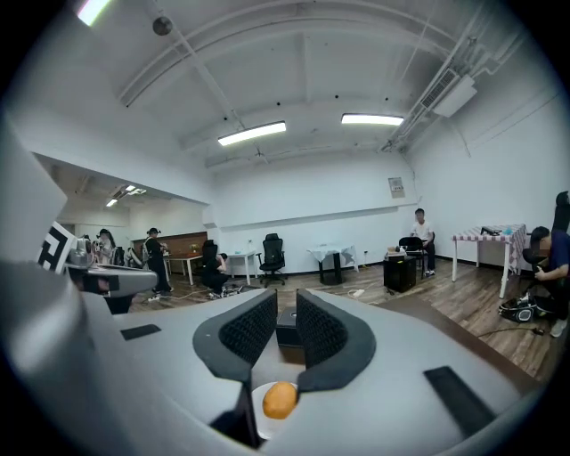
[request] What is the depth value of the point at (x=269, y=172)?
A. 24.6ft
B. 12.0ft
C. 5.9ft
[reply] B
[request] Which is nearest the camera out of the point at (x=175, y=232) and the point at (x=390, y=150)?
A. the point at (x=175, y=232)
B. the point at (x=390, y=150)
[reply] B
[request] How far are the point at (x=291, y=190) and the point at (x=175, y=232) from each other?
A. 132.4ft
B. 30.0ft
C. 14.3ft
D. 63.0ft
[reply] C
